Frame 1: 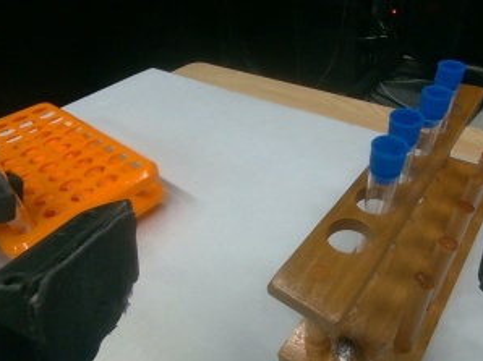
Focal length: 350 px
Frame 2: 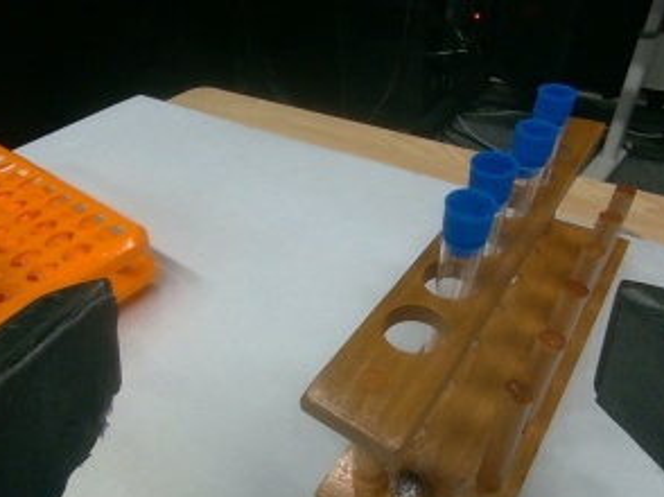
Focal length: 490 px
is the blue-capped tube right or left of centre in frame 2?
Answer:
Right
